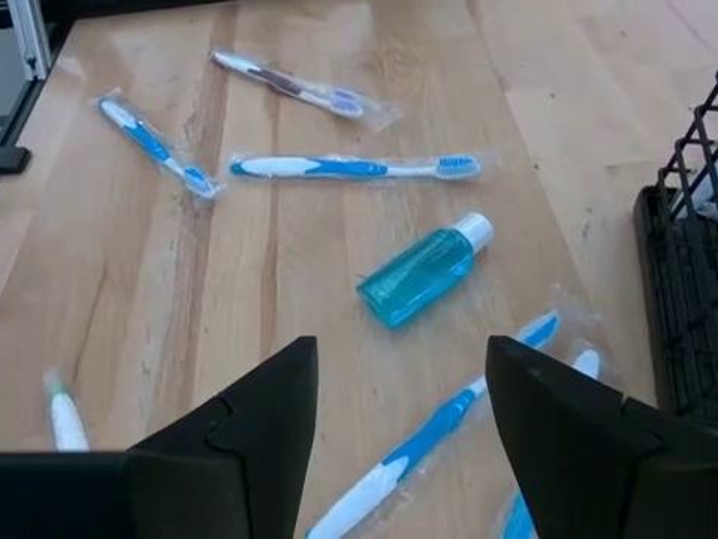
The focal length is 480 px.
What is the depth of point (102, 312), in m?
0.30
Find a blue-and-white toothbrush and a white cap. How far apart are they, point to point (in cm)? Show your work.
Blue-and-white toothbrush: pixel (448, 166), depth ~ 33.3 cm
White cap: pixel (474, 225), depth ~ 29.4 cm
Gap in the image plane ~ 4.5 cm
Depth gap = 33.3 - 29.4 = 3.9 cm
Straight-line distance = sqrt(gap in the image plane**2 + depth gap**2) = sqrt(4.5**2 + 3.9**2) = 6.0 cm
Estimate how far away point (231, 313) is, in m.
0.30
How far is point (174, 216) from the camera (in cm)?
34.7
